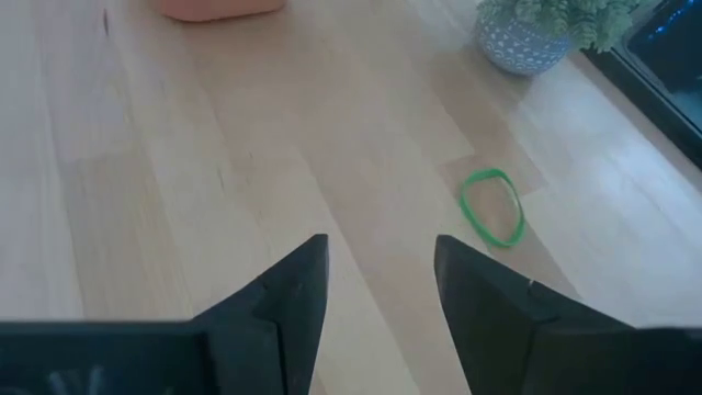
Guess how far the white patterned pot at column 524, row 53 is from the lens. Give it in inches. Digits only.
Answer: 12.9
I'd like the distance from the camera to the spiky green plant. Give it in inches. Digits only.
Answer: 11.0
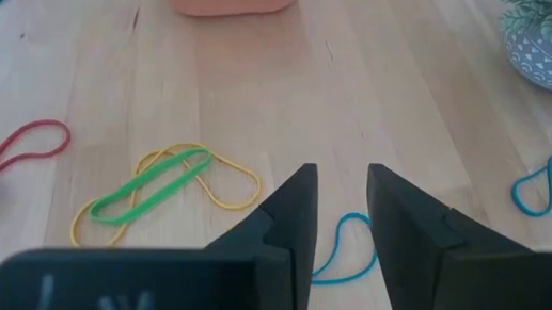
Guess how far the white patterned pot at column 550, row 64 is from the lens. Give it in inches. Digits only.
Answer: 10.6
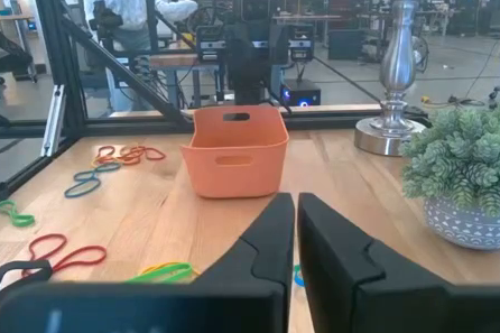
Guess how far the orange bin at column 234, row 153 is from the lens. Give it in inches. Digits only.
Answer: 17.8
